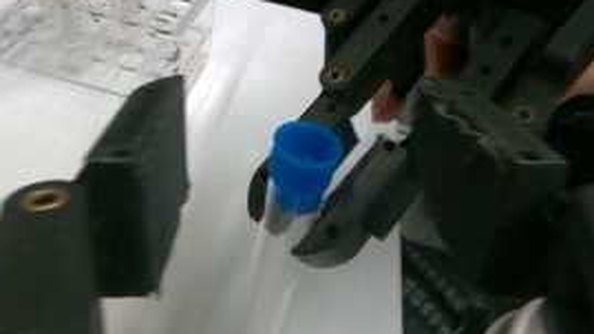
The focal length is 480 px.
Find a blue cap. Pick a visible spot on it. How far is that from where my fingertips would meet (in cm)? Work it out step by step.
Where the fingertips would meet: at (296, 129), depth ≈ 11.4 cm
Blue cap: at (305, 155), depth ≈ 11.8 cm
Forward = object depth - fingertip depth = 11.8 - 11.4 = 0.4 cm
Right of the fingertips ≈ 0.3 cm
Down from the fingertips ≈ 0.7 cm
Straight-line distance = sqrt(forward^2 + right^2 + down^2) = sqrt(0.4^2 + 0.3^2 + 0.7^2) = 0.9 cm
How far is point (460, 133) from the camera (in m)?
0.08
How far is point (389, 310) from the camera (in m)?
0.26
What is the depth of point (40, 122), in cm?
32.3
